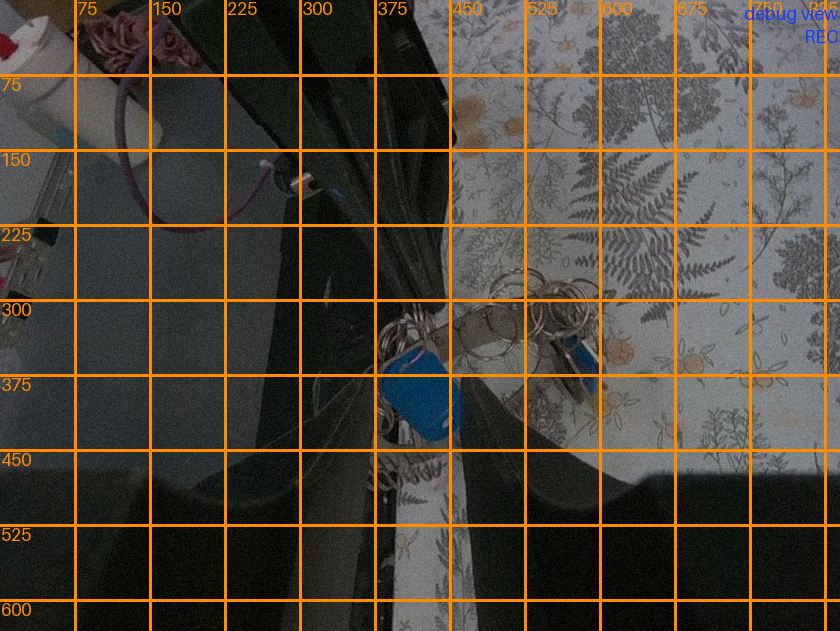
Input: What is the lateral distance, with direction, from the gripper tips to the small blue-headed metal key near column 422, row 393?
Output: 0.2 centimetres to the right.
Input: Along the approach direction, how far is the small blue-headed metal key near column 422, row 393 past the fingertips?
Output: 1.1 centimetres.
